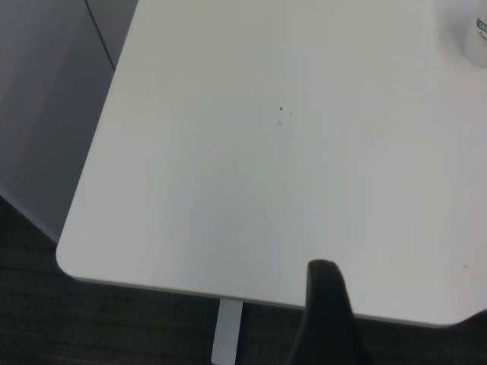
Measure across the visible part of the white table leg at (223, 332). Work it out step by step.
Actual span ≈ 6.2 cm
Opposite edges: (215, 331), (238, 334)
Apparent span = √((238 - 215)² + (334 - 331)²) = 23 px
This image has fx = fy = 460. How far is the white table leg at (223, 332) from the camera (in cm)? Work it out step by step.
Distance from the camera = focal length · actual span / apparent span = 460 · 6.2 / 23 = 124.0 cm
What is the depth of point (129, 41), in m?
0.626
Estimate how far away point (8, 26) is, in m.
0.843
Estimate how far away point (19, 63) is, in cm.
89.0
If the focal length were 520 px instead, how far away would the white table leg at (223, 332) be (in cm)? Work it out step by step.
Distance from the camera = focal length · actual span / apparent span = 520 · 6.2 / 23 = 140.2 cm
